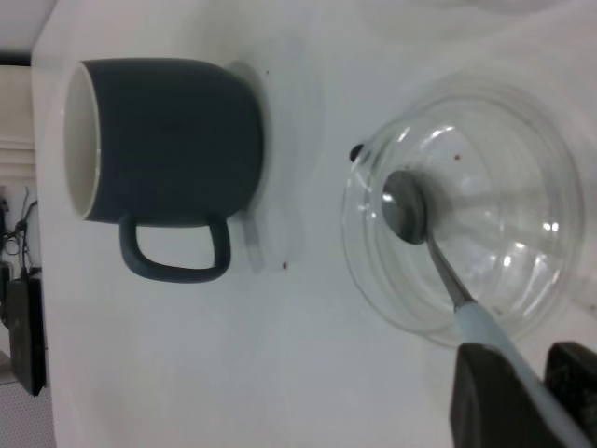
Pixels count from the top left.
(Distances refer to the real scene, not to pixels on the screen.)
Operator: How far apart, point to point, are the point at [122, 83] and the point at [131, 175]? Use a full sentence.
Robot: The point at [122, 83] and the point at [131, 175] are 4 centimeters apart.
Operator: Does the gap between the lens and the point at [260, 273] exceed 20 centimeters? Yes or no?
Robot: yes
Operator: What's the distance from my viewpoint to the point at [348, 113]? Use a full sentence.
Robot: From the viewpoint of this photo, the point at [348, 113] is 25 centimeters away.
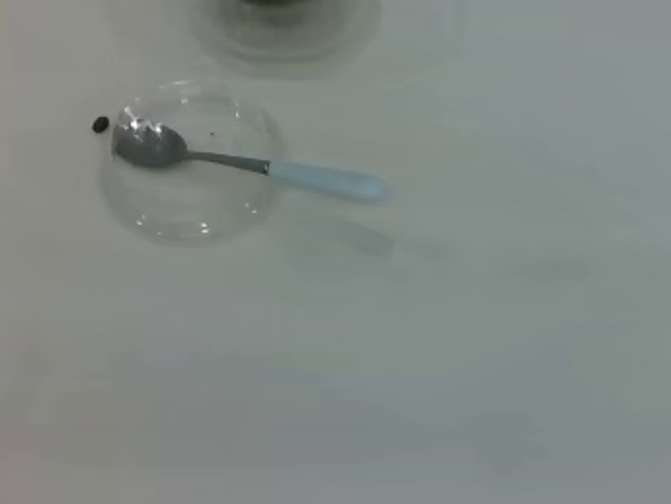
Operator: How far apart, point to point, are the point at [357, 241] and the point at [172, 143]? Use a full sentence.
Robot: The point at [357, 241] and the point at [172, 143] are 10 centimeters apart.
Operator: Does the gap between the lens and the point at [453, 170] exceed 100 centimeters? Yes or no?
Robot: no
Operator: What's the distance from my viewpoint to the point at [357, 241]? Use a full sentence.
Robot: From the viewpoint of this photo, the point at [357, 241] is 55 centimeters away.
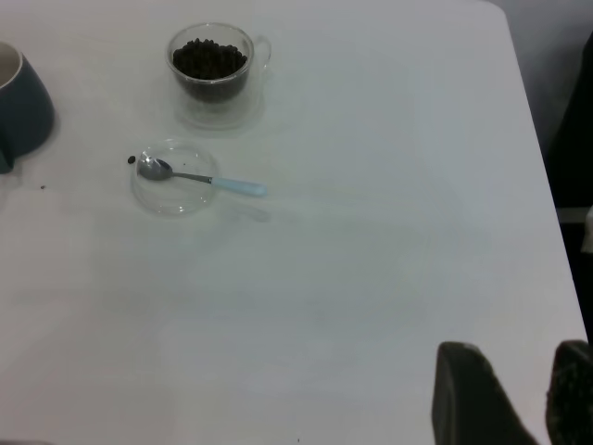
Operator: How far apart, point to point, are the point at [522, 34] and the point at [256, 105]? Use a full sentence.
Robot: The point at [522, 34] and the point at [256, 105] are 46 centimeters apart.
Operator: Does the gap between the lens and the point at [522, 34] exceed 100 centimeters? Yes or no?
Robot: no
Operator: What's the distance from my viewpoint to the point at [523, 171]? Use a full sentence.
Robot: From the viewpoint of this photo, the point at [523, 171] is 59 centimeters away.
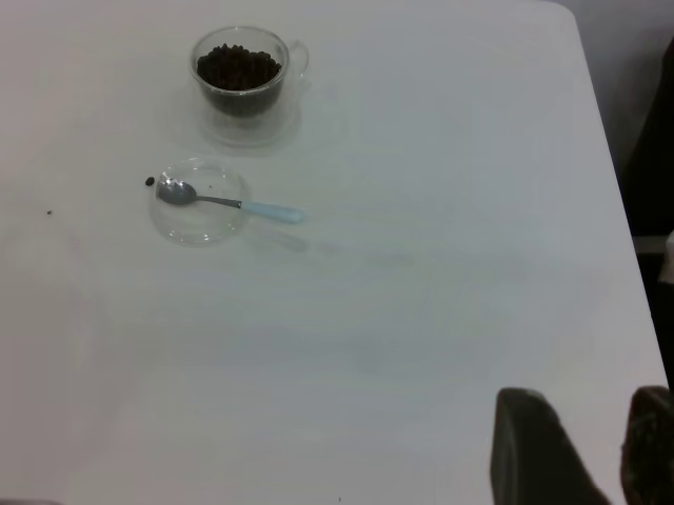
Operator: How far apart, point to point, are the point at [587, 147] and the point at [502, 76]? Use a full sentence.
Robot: The point at [587, 147] and the point at [502, 76] are 12 centimeters apart.
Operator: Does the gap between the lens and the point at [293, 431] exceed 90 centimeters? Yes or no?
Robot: no
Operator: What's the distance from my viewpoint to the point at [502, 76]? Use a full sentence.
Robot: From the viewpoint of this photo, the point at [502, 76] is 67 centimeters away.
